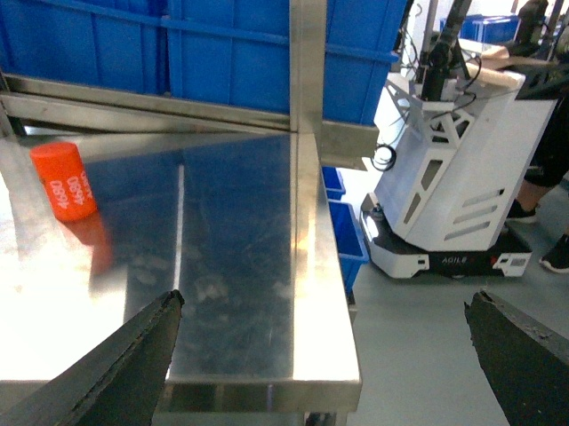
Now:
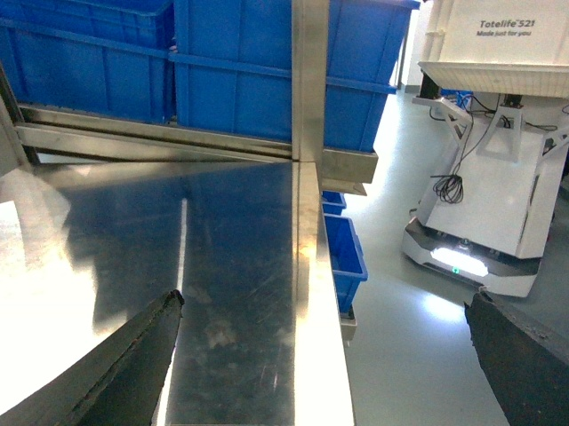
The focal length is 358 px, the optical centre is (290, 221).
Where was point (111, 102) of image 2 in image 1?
[102, 74]
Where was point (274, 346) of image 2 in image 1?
[269, 299]
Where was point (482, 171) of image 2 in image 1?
[484, 155]
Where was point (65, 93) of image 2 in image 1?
[53, 64]
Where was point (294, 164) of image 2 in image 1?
[293, 135]
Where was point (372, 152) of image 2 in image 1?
[372, 125]
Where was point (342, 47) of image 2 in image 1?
[342, 12]
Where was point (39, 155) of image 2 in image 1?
[25, 127]
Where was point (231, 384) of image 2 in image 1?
[222, 335]
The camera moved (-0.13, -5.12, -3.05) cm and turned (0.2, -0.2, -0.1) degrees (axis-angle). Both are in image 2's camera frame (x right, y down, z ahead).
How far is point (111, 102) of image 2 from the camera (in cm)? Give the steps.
In image 1: (102, 74)
Lens distortion: small
Without the rotation = (102, 74) rotated by (-0.2, 0.2, 0.1) degrees = (104, 75)
Shift in y = 75 - 102 = -27 px
Pixels from centre = 75 - 221 = -146 px
Depth = (focal length × move down - pixels from centre × move ahead) / shift = (358 × (-5.12) - (-146) × (-3.05)) / (-27) = (-1832.96 - 445.3) / (-27) = -2278.26 / (-27) = 84.4 cm
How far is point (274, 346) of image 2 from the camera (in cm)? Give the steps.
In image 1: (269, 299)
Lens distortion: small
Without the rotation = (269, 299) rotated by (-0.2, 0.2, 0.1) degrees = (270, 300)
Shift in y = 300 - 346 = -46 px
Pixels from centre = 300 - 221 = 79 px
Depth = (focal length × move down - pixels from centre × move ahead) / shift = (358 × (-5.12) - 79 × (-3.05)) / (-46) = (-1832.96 - (-240.95)) / (-46) = -1592.01 / (-46) = 34.6 cm
